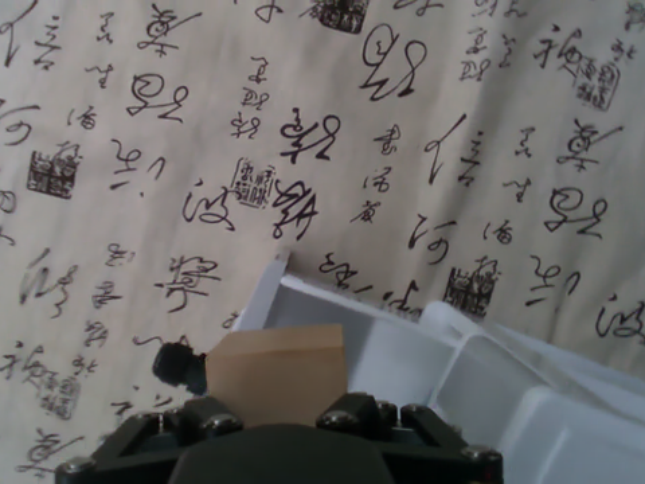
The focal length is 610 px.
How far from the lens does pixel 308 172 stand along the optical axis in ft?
1.390

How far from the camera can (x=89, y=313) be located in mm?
425

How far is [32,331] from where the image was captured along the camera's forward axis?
424 millimetres

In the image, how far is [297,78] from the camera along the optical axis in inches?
16.40

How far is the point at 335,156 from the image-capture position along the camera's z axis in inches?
16.64

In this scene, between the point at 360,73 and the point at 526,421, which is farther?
the point at 360,73

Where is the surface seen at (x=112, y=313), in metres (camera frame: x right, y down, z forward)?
(-0.150, 0.051, 0.426)

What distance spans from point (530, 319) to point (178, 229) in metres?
0.256

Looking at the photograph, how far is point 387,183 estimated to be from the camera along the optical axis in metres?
0.425

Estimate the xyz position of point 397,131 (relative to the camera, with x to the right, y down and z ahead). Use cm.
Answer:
(5.1, -7.7, 42.2)

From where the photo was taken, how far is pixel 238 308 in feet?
1.411

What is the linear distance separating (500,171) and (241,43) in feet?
0.654

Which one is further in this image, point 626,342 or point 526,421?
point 626,342

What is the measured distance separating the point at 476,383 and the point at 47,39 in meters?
0.352

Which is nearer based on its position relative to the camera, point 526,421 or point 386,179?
point 526,421

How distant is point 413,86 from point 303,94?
0.249 feet

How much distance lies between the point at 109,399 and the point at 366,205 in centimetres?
23.0

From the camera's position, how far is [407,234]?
427 mm

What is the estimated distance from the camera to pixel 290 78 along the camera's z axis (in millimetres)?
416

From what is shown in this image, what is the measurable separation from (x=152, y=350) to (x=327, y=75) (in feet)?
0.751

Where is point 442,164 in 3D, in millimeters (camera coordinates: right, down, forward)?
(83, -53, 423)
